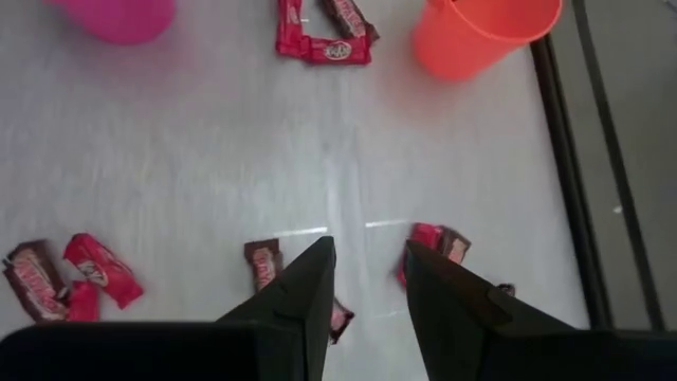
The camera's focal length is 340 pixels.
Before I go further, how long is the red candy @ <92, 258>, in cm? Answer in a sentence.
From one end to the other, the red candy @ <92, 258> is roughly 8 cm.
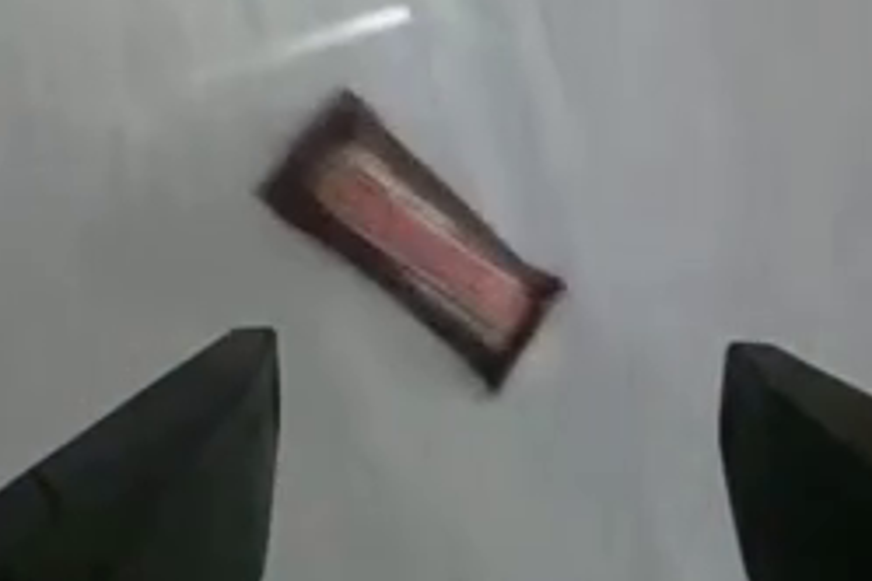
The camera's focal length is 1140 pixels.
Before I go further, how long is the dark brown candy bar @ <348, 190>, in cm? Answer in a sentence.
From one end to the other, the dark brown candy bar @ <348, 190> is roughly 8 cm.
